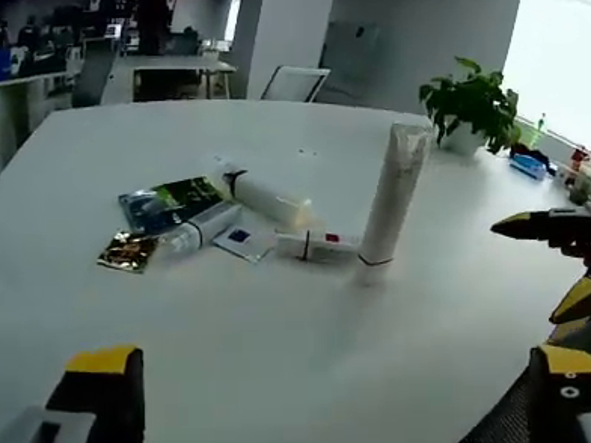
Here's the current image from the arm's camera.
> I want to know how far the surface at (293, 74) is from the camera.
Approximately 126.4 centimeters.
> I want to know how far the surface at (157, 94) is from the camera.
Approximately 311.8 centimeters.
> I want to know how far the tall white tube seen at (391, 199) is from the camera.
Approximately 30.4 centimeters.
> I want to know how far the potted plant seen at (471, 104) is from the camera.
Approximately 85.4 centimeters.
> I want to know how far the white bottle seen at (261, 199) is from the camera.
Approximately 45.5 centimeters.
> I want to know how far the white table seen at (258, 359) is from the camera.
Approximately 25.9 centimeters.
